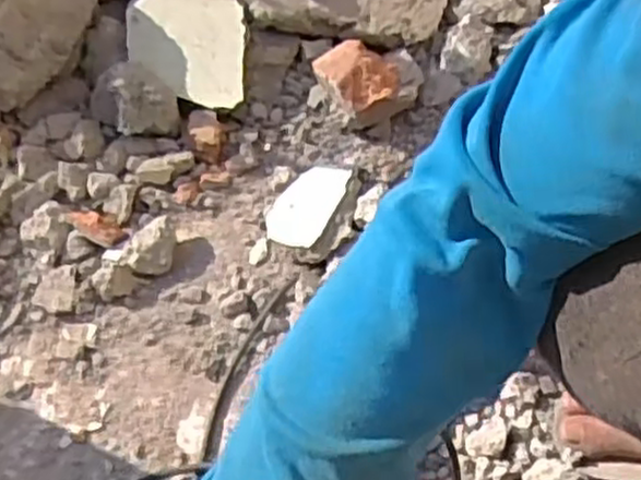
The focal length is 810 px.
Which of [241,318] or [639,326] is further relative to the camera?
[241,318]

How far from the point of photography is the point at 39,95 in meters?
0.884

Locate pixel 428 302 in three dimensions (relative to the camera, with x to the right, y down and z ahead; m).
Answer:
(0.042, 0.024, 0.314)

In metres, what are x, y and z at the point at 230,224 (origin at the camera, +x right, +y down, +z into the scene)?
(-0.090, -0.017, 0.826)

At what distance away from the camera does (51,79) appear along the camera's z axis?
2.884 feet

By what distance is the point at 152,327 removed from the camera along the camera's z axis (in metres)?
0.775

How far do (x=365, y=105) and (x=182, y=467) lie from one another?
1.241 ft

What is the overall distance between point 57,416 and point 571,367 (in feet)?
1.791

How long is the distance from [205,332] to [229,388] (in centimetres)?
6.0

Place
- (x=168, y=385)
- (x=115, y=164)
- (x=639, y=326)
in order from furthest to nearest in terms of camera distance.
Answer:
(x=115, y=164) > (x=168, y=385) > (x=639, y=326)

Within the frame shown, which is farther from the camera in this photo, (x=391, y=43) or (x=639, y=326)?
(x=391, y=43)

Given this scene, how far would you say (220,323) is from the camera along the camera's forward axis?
76.5 centimetres

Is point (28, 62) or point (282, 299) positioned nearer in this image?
point (282, 299)

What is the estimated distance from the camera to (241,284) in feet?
2.575

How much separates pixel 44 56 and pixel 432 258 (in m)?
0.675

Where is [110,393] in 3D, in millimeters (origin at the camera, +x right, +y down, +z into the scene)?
(-186, 134, 748)

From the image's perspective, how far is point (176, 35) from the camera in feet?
2.870

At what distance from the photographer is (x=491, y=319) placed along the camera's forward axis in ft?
1.066

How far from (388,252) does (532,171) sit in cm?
6.7

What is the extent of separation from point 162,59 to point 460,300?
62.7cm

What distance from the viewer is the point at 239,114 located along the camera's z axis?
0.872 metres

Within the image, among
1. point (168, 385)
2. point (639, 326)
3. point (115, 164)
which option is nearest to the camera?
point (639, 326)

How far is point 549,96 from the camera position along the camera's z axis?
0.286m
